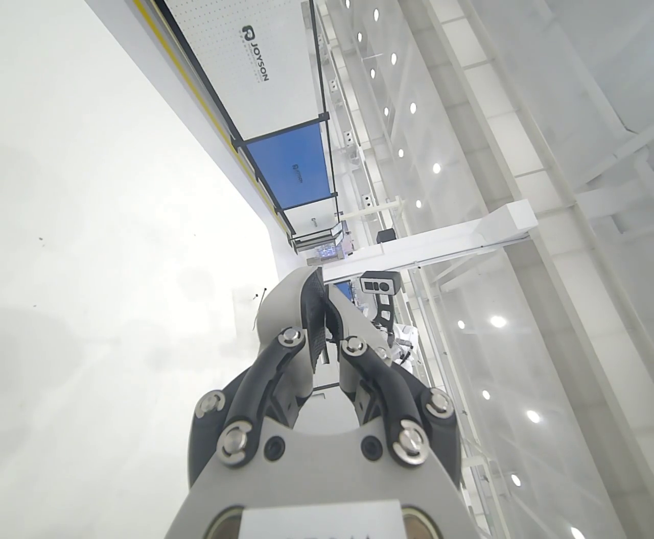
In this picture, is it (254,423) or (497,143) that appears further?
(497,143)

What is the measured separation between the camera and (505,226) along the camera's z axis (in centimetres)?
276.2

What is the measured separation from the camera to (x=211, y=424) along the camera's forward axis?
2.62 inches

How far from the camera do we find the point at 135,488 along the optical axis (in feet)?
0.592

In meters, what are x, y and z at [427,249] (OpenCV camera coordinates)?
(1.508, -0.506, 3.315)

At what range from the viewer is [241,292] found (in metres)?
0.479

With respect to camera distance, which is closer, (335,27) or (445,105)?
(445,105)

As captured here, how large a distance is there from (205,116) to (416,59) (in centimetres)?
419.8

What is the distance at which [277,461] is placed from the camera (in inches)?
2.31

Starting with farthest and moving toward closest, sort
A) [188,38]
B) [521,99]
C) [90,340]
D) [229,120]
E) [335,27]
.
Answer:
[335,27], [521,99], [229,120], [188,38], [90,340]

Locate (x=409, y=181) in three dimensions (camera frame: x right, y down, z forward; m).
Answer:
(1.874, -2.250, 4.992)

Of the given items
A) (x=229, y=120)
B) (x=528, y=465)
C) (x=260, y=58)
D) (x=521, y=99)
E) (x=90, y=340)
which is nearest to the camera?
(x=90, y=340)

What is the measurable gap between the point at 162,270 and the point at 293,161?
2.817 metres

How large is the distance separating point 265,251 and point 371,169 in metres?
5.612

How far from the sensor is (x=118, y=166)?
24.7cm

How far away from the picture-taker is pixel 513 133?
2776mm

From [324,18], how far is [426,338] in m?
7.533

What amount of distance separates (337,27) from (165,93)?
613.8 cm

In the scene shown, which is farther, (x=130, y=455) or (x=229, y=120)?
(x=229, y=120)

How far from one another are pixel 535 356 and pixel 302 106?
400.8 cm

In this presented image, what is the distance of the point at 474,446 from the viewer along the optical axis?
4229mm

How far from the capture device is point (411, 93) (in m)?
4.245

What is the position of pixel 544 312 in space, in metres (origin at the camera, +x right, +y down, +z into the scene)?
(2.714, 0.335, 2.794)
